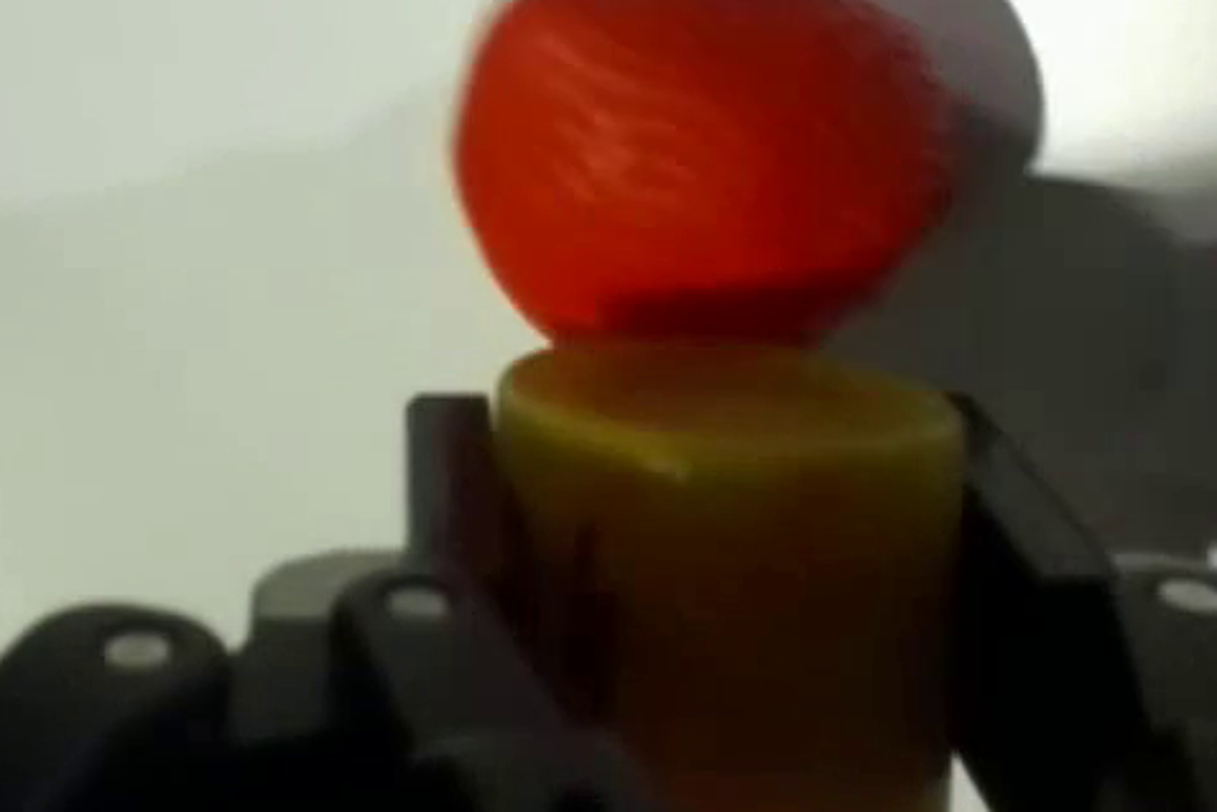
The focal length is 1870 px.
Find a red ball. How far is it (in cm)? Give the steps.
Position in the image: (708, 111)
Opposite edges: (455, 136), (944, 147)
Size in the image = √((944 - 455)² + (147 - 136)²) = 489 px
True size ≈ 4.5 cm
Distance from the camera = focal length · true size / size in the image = 1870 · 4.5 / 489 = 17.2 cm
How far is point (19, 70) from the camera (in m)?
0.253
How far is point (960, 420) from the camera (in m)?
0.150
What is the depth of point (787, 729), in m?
0.137
